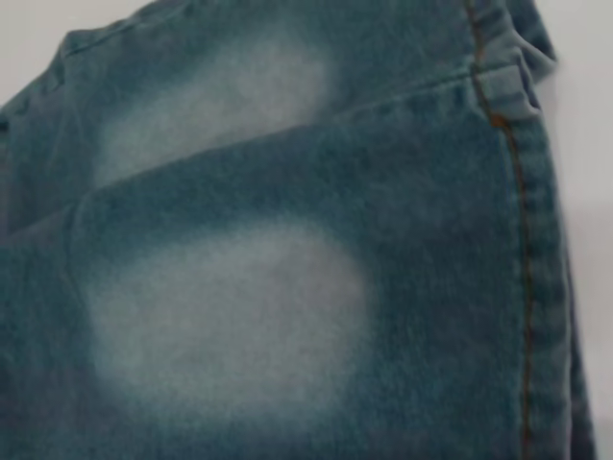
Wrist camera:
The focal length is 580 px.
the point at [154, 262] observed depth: 31.5 centimetres.
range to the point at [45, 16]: 47.0 centimetres.
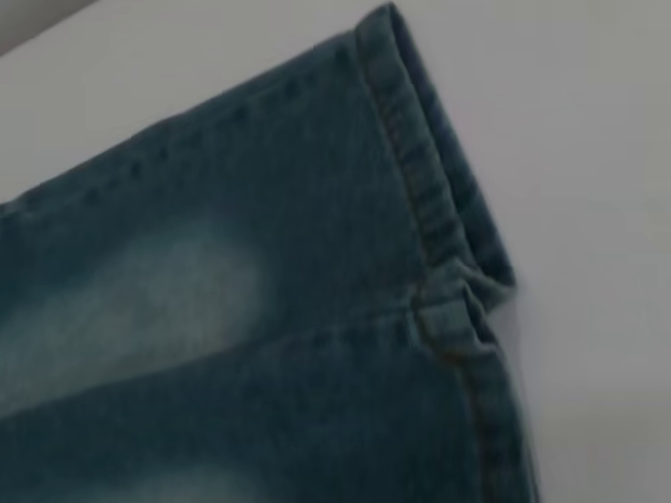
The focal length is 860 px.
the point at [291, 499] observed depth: 29.8 centimetres.
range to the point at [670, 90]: 29.0 centimetres.
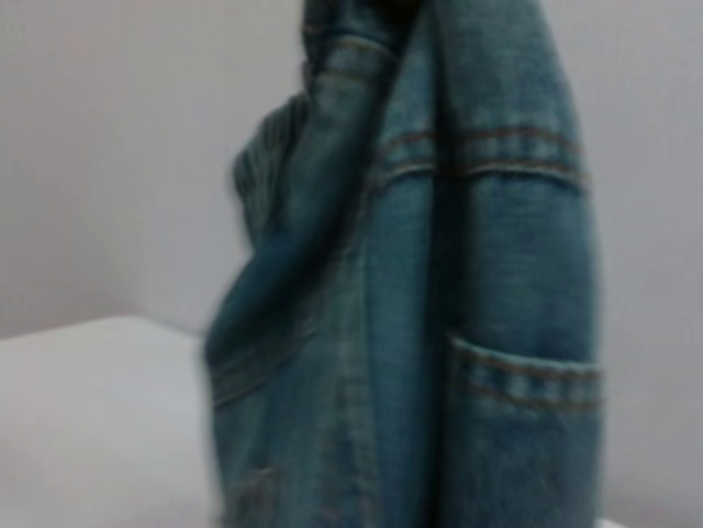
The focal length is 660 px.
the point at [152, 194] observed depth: 58.3 centimetres.
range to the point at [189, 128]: 55.0 centimetres.
